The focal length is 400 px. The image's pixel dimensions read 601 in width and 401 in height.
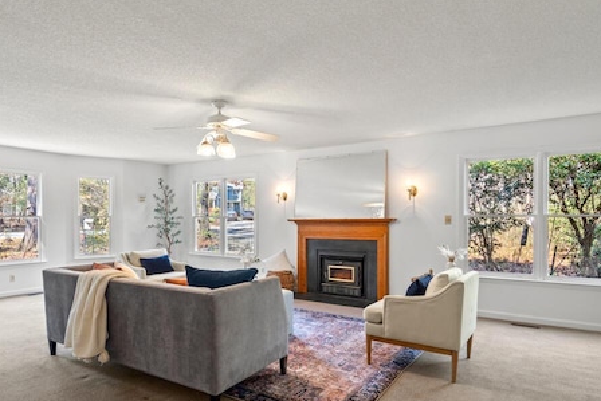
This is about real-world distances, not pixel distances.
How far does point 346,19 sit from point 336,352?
2.94 meters

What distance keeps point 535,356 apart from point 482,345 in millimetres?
466

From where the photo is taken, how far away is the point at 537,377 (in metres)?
3.42

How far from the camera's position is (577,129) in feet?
16.7

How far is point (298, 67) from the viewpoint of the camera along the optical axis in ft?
10.6

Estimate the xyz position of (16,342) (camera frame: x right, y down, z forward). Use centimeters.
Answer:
(-304, 152, 390)

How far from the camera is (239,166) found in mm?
7681

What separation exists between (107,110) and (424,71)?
3.24 metres

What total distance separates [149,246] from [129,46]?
6.32m

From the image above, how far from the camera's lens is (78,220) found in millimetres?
7159

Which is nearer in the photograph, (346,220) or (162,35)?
(162,35)

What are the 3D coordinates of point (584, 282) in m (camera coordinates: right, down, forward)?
(3.33, 0.98, 4.99)

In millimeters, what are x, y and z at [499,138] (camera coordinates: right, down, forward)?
(2549, -783, 5485)

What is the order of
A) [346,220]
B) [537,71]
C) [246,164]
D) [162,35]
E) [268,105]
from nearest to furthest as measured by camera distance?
[162,35]
[537,71]
[268,105]
[346,220]
[246,164]

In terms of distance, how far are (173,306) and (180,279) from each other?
2.44 m

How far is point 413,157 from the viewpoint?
602 cm

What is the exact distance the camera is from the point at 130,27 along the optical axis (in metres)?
2.49

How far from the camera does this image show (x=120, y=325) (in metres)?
3.03

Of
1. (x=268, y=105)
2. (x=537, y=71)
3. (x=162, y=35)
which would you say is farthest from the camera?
(x=268, y=105)

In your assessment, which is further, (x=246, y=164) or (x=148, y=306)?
(x=246, y=164)

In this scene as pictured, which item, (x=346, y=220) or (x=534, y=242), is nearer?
(x=534, y=242)

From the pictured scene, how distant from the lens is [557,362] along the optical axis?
379cm

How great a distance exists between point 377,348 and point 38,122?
15.7ft
